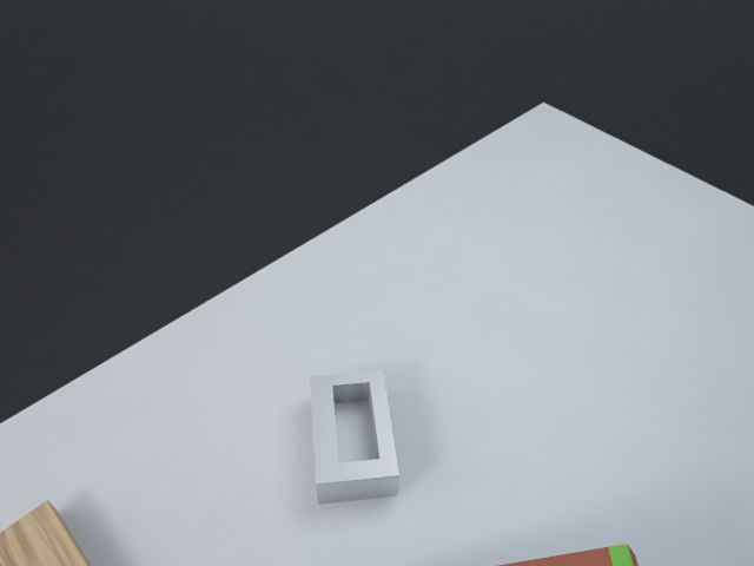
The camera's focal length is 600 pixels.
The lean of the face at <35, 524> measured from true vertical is 90 deg.
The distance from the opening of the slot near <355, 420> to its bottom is 0.020 metres.
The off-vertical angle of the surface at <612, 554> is 59 deg.
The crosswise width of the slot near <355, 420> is 0.022 metres.
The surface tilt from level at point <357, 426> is 0 deg.
